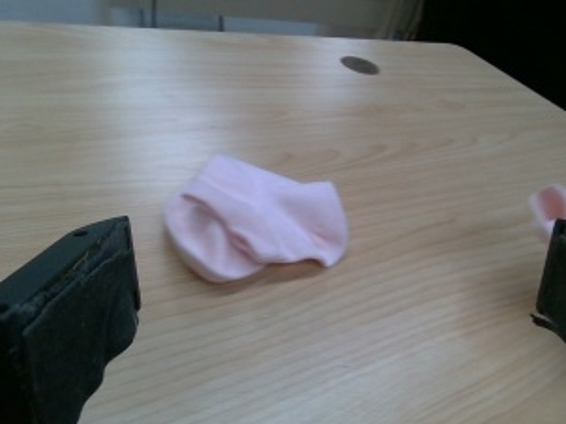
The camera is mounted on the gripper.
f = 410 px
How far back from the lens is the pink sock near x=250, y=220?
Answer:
About 0.223m
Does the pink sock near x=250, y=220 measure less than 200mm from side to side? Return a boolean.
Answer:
True
